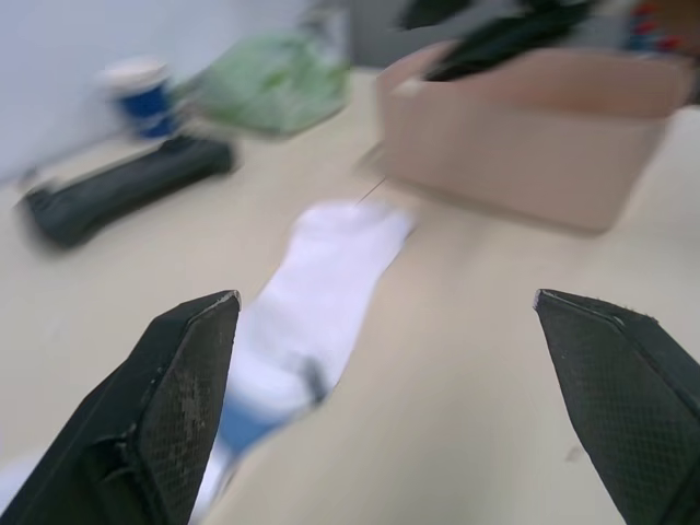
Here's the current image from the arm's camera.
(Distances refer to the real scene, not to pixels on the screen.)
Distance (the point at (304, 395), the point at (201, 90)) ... 48.2 cm
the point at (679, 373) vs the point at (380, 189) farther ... The point at (380, 189)
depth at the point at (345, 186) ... 45.1 cm
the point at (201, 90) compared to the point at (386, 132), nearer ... The point at (386, 132)
